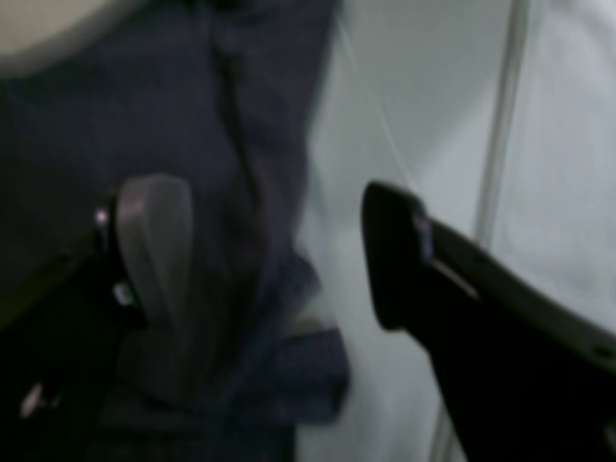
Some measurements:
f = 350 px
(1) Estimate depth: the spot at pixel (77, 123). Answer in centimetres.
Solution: The spot at pixel (77, 123) sits about 18.6 cm away.
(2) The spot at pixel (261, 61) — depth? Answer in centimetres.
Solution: Depth: 21.2 cm.
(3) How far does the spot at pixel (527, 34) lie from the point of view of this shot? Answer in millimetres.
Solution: Somewhere near 254 mm.
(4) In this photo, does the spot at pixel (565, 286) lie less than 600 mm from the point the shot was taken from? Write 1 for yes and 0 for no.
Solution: 1
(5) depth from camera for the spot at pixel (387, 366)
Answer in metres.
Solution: Maybe 0.202 m.
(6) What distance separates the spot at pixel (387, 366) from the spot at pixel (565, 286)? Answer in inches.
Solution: About 4.9 in.
